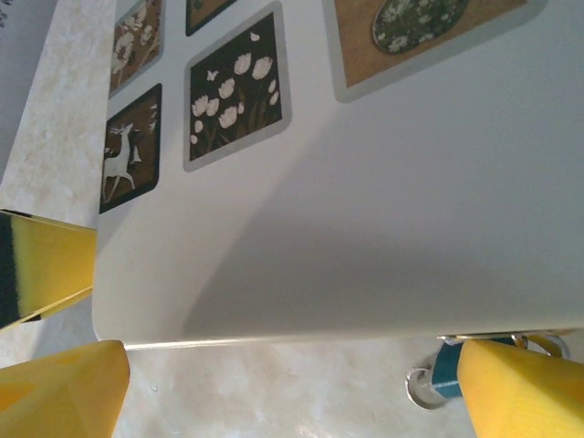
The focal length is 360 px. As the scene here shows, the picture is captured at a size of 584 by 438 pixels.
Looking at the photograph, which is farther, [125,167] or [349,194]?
[125,167]

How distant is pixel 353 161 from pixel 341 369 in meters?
0.111

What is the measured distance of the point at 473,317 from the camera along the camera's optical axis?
5.4 centimetres

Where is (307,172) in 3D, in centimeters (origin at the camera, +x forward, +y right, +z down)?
(7.8, 0.3, -1.1)

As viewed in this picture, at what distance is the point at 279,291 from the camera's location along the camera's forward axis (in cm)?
7.7

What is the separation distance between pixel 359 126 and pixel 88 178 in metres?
0.333

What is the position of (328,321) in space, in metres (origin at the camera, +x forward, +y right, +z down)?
(0.069, 0.007, 0.019)

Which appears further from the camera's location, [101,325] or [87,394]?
[101,325]

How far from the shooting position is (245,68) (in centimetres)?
9.7

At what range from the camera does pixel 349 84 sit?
7.6cm

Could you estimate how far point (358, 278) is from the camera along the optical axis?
6.7cm

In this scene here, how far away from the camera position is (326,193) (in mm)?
74

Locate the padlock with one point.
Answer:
(447, 371)

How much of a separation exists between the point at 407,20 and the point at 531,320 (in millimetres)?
58

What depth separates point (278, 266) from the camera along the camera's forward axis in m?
0.078

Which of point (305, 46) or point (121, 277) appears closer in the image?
point (305, 46)

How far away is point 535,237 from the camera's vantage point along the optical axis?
0.051m

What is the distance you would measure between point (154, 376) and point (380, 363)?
150mm
